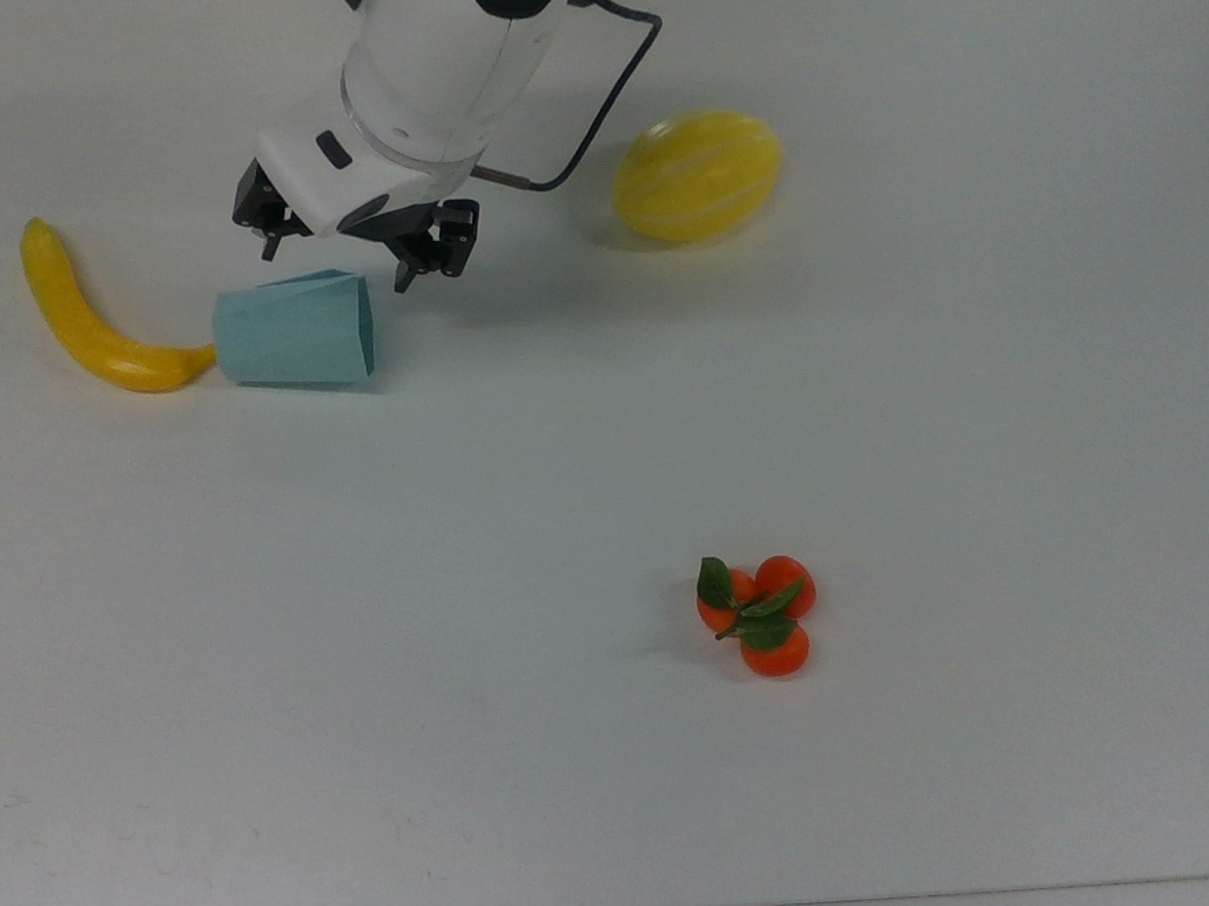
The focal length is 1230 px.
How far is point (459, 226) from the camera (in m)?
0.78
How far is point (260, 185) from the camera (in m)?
0.74
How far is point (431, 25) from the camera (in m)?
0.56
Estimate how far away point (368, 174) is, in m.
0.65
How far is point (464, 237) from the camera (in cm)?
77.9
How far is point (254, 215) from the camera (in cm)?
77.4
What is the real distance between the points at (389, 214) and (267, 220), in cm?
11.6
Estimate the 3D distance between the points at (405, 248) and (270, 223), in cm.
8.8
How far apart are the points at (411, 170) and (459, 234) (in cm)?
12.9
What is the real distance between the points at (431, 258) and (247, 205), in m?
0.13
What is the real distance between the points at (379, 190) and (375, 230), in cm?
8.5
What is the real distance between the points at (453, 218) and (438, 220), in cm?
1.0
